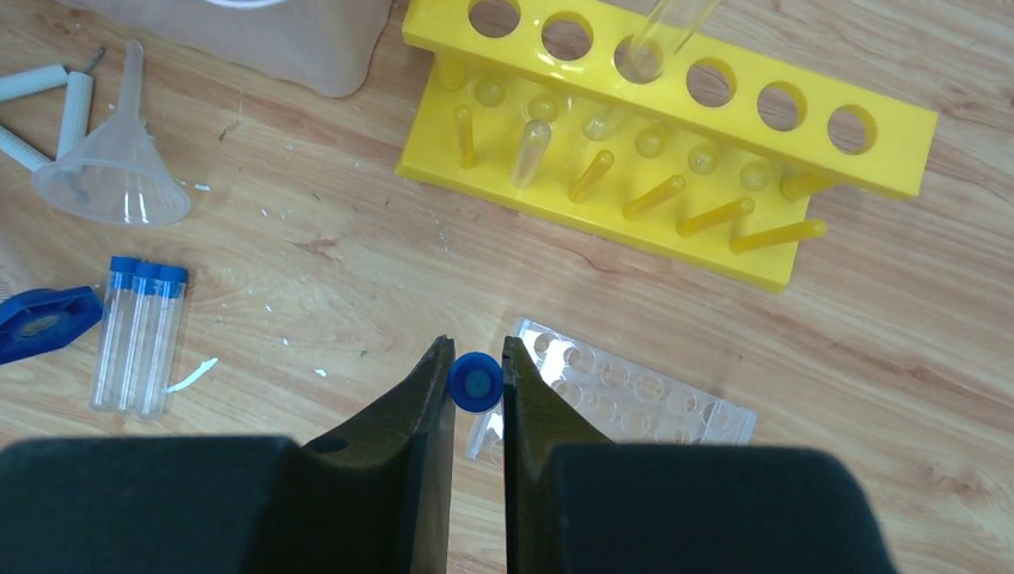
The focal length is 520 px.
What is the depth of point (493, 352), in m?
0.293
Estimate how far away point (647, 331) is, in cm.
29.8
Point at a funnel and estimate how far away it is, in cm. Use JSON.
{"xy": [110, 184], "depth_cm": 27.1}
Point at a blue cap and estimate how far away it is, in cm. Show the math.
Position in the image: (476, 373)
Edges: (475, 352), (475, 411)
Span in pixels = 411 - 352 = 59 px
Actual span ≈ 1.4 cm
Depth = focal length × actual span / span in pixels = 520 × 1.4 / 59 = 12.3 cm
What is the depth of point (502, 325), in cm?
29.4
